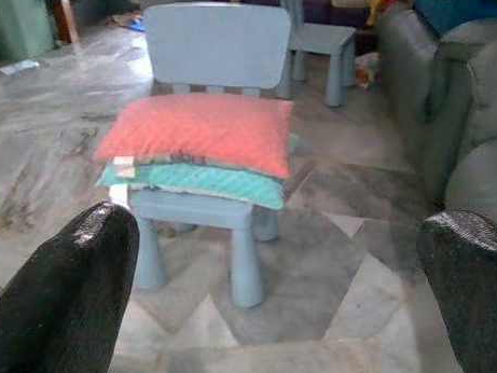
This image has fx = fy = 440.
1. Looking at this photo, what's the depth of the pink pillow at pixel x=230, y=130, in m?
That's 0.963 meters.
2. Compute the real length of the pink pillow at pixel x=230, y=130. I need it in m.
Around 0.414 meters long.
